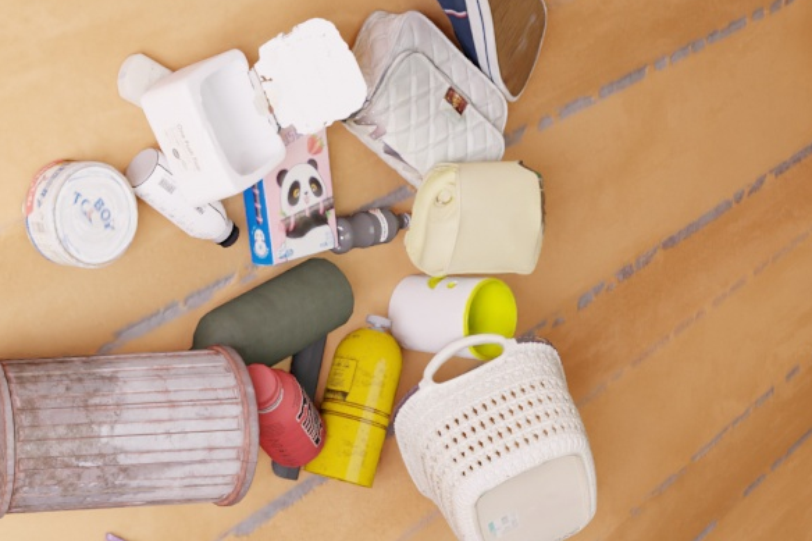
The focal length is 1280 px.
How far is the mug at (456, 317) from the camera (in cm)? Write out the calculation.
Edge pixels: (387, 307), (517, 323)
Actual span ≈ 13.3 cm
Span in pixels = √((517 - 387)² + (323 - 307)²) = 131 px
Depth = focal length · actual span / span in pixels = 1280 · 13.3 / 131 = 130.0 cm
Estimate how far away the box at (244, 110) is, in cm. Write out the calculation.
Edge pixels: (155, 142), (339, 32)
Actual span ≈ 18.0 cm
Span in pixels = √((339 - 155)² + (142 - 32)²) = 214 px
Depth = focal length · actual span / span in pixels = 1280 · 18.0 / 214 = 107.7 cm
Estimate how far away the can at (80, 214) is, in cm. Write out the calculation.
Edge pixels: (23, 214), (138, 214)
Actual span ≈ 9.2 cm
Span in pixels = 138 - 23 = 115 px
Depth = focal length · actual span / span in pixels = 1280 · 9.2 / 115 = 102.4 cm
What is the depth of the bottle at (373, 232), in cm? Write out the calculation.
Edge pixels: (332, 235), (409, 222)
Actual span ≈ 7.7 cm
Span in pixels = √((409 - 332)² + (235 - 222)²) = 78 px
Depth = focal length · actual span / span in pixels = 1280 · 7.7 / 78 = 126.4 cm
